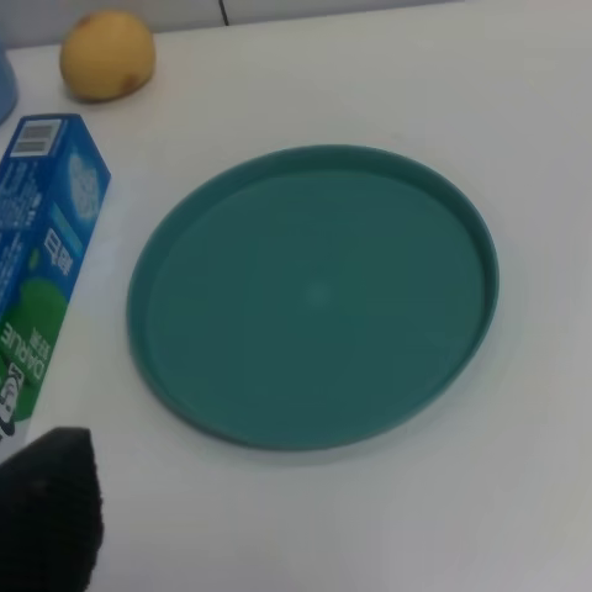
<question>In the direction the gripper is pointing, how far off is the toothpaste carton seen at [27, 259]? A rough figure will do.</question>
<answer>around 31 cm</answer>
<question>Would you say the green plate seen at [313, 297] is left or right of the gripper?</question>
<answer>left</answer>
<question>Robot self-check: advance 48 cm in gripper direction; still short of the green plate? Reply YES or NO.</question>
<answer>NO</answer>
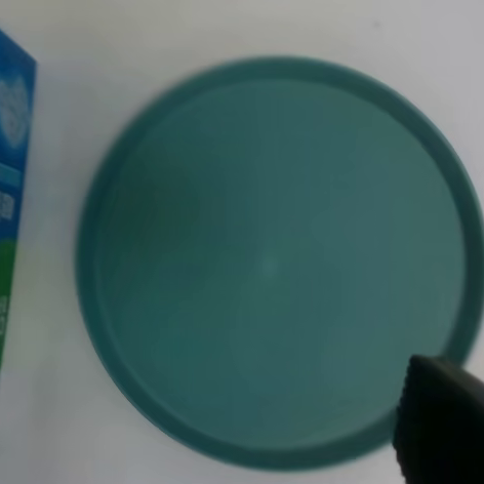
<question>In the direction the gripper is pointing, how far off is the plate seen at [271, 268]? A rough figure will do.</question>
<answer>around 23 cm</answer>
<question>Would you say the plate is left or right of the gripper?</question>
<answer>right</answer>
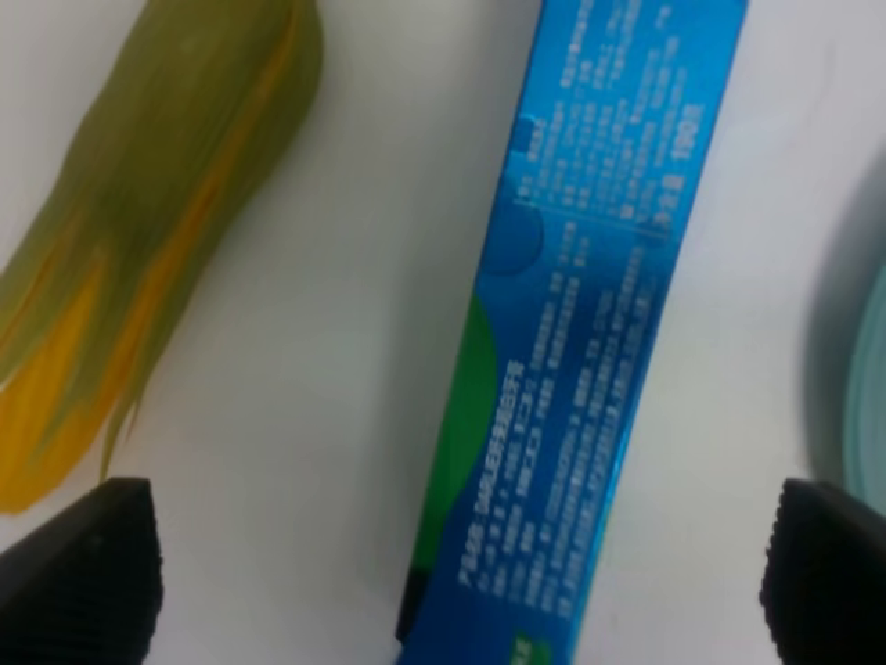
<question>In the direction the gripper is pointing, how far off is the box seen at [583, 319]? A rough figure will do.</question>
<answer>around 7 cm</answer>
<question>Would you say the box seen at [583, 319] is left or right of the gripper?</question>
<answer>right</answer>
